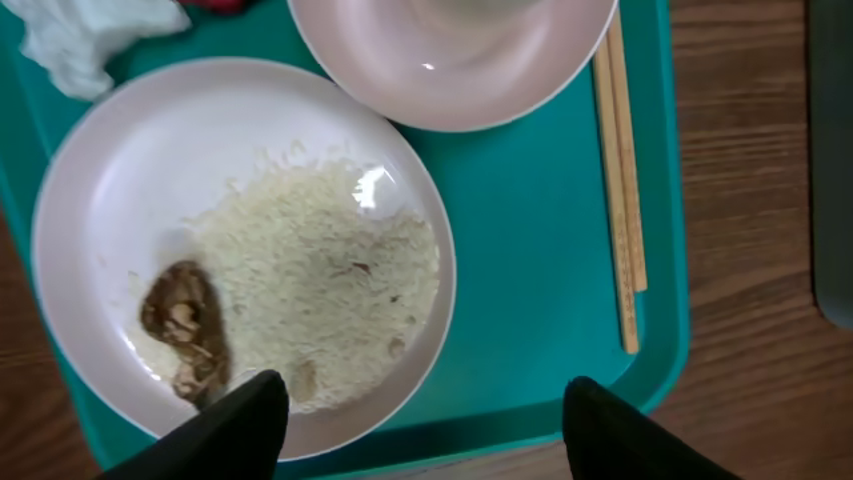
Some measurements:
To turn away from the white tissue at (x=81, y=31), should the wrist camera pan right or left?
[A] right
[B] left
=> [A] right
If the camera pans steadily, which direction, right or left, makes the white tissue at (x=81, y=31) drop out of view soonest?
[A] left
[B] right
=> [B] right
